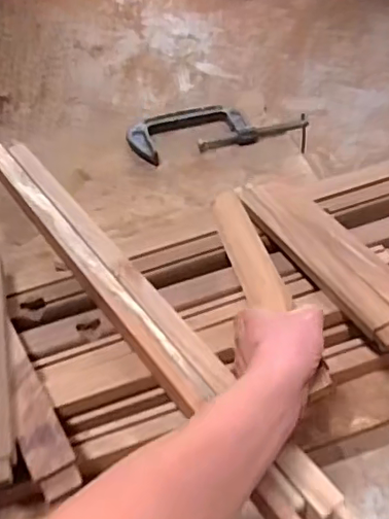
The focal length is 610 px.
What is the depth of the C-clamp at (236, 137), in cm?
97.9
